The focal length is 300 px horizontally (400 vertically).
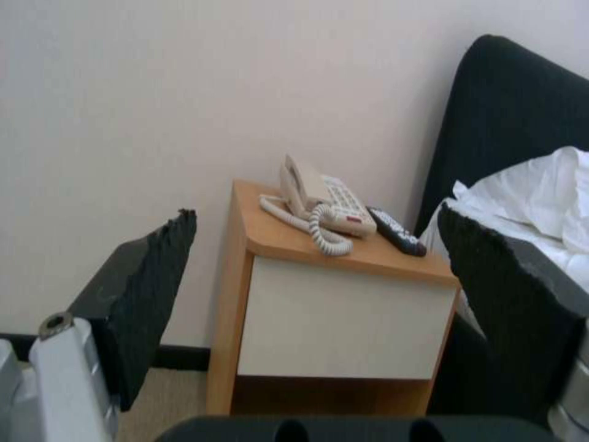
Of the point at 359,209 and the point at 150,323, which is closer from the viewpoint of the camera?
the point at 150,323

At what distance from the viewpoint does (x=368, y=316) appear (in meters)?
0.471

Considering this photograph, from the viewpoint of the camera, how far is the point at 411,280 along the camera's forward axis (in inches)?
18.65

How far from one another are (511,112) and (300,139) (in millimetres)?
552

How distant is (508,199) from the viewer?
28.47 inches

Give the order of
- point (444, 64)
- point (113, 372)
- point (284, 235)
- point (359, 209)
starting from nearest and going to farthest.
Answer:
point (113, 372) → point (284, 235) → point (359, 209) → point (444, 64)

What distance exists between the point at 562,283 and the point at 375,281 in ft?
1.257

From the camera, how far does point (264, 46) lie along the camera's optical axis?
0.671 metres

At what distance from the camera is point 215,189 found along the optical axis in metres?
0.728

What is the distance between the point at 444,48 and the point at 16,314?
1.163 meters

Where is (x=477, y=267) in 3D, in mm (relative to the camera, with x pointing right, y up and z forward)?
(62, -12, 102)

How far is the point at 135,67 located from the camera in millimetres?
619

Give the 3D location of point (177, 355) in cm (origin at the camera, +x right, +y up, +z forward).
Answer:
(-32.5, -27.6, 80.4)

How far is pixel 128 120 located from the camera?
2.105 feet

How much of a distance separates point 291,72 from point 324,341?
47.0cm

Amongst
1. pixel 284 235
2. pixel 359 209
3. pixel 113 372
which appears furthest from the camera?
pixel 359 209

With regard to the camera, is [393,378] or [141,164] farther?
[141,164]

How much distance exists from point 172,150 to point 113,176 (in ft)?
0.450

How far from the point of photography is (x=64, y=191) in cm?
64.7

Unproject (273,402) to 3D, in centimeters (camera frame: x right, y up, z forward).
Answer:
(-5.6, -32.2, 69.8)

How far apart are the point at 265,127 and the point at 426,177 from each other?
1.595 ft

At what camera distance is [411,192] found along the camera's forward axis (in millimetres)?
874

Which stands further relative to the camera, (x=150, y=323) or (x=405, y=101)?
(x=405, y=101)
